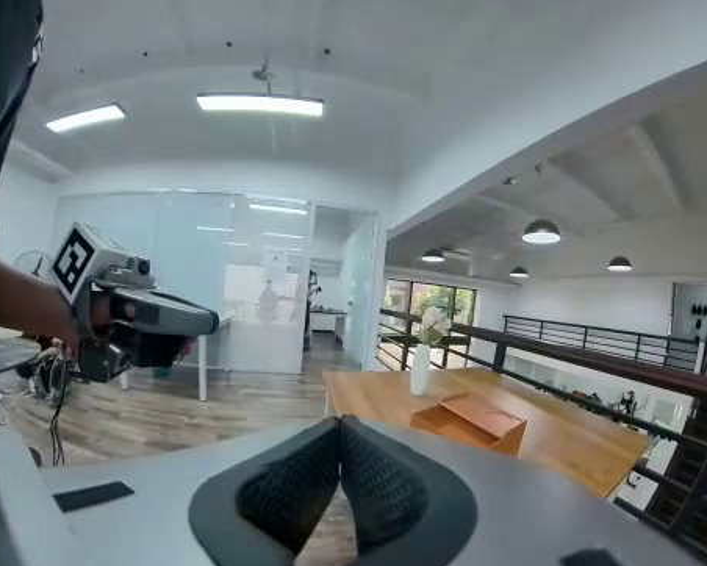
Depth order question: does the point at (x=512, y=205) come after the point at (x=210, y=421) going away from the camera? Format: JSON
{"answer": true}
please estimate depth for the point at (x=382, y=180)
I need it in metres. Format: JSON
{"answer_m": 3.69}
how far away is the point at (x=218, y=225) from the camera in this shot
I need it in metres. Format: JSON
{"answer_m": 3.11}
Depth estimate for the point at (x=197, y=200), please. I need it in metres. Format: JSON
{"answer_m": 3.05}
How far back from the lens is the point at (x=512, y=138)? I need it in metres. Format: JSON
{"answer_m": 1.42}
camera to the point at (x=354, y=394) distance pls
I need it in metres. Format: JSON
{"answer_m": 0.91}
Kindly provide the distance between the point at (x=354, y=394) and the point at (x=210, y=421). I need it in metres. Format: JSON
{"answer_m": 1.73}
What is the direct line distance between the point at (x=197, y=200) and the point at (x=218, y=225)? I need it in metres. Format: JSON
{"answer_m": 0.53}
